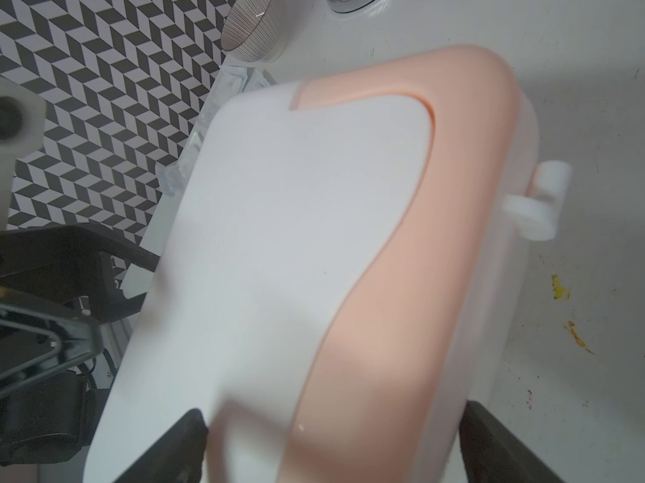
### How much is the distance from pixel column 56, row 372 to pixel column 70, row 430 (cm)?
Around 27.5 cm, point to point.

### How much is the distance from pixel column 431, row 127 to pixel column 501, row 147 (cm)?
Around 1.7 cm, point to point.

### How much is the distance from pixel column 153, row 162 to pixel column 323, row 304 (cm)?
Around 59.2 cm, point to point.

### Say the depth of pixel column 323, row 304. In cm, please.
Approximately 8.2 cm.

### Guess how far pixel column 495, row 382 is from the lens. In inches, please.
Looks like 7.0 in.

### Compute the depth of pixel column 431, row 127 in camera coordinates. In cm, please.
About 7.4 cm from the camera.

